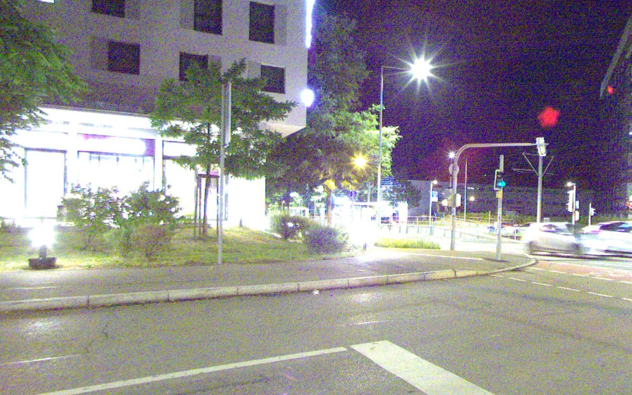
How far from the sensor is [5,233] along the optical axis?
13.3m

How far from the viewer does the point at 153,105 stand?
690 inches

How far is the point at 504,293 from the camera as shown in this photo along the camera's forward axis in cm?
785

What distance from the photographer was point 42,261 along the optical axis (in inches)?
336

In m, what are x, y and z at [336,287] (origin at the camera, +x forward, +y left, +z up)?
(8.19, -0.38, -1.60)

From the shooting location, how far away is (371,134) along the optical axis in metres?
32.8

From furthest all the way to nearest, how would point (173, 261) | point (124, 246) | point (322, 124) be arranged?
point (322, 124) > point (124, 246) > point (173, 261)

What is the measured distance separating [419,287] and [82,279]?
5.75 metres

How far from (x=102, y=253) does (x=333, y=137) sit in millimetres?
22264

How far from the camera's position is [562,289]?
8.30 m

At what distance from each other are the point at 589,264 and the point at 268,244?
978 centimetres

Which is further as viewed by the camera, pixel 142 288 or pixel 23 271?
pixel 23 271

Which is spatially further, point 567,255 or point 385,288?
point 567,255

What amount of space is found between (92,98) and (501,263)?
15048 mm

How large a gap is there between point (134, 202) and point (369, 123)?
23.4 m

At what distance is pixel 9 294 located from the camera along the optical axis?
6.35 metres

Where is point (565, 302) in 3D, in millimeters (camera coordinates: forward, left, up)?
(7007, -4172, -1681)

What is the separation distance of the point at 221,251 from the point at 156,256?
1.85 m

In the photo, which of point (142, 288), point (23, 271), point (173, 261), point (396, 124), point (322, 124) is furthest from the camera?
point (396, 124)

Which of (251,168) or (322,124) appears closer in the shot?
(251,168)

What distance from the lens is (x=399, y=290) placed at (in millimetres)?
8013

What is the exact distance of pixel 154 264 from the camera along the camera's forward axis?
893cm

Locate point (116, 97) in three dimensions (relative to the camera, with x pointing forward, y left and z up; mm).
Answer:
(19762, 8353, 4056)
